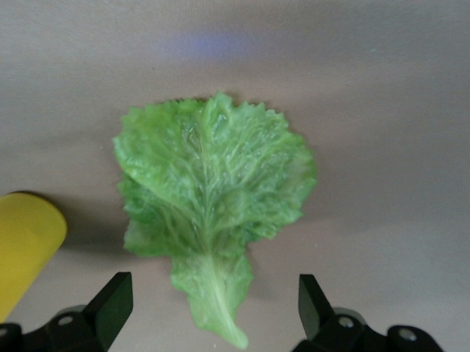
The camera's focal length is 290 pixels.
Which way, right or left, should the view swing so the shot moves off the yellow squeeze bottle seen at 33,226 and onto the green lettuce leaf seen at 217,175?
Right.
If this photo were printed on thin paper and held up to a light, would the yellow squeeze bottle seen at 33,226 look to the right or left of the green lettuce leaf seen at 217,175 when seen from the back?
Right.
